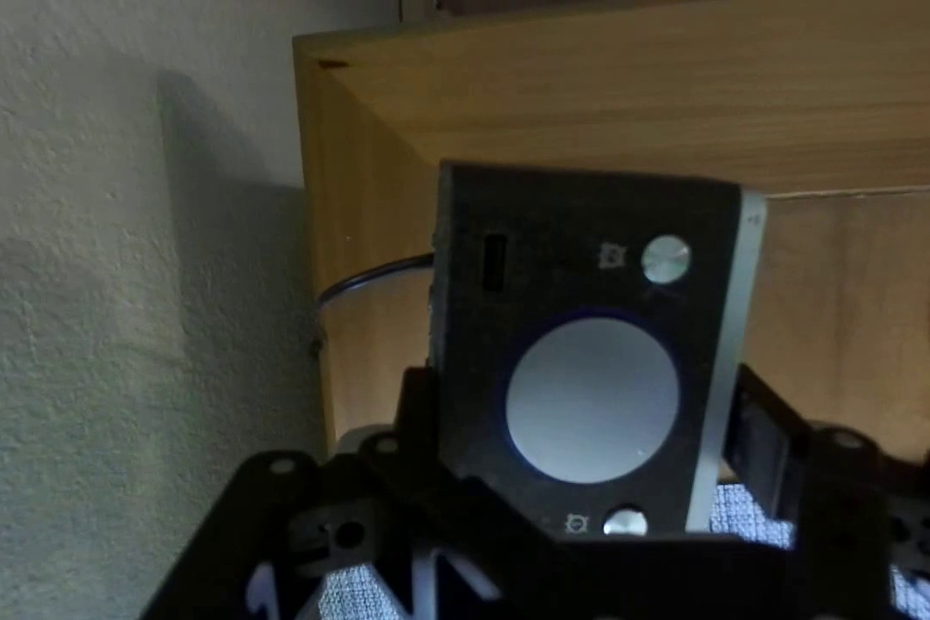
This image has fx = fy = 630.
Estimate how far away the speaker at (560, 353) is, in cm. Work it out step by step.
Physical size ~ 6.9 cm
Edge pixels: (430, 346), (737, 364)
Size in pixels = sqrt((737 - 430)**2 + (364 - 346)**2) = 308 px
Distance from the camera = focal length * physical size / size in pixels = 630 * 6.9 / 308 = 14.1 cm
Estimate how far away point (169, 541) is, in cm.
31.0
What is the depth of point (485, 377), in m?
0.145
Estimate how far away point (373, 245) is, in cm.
28.7
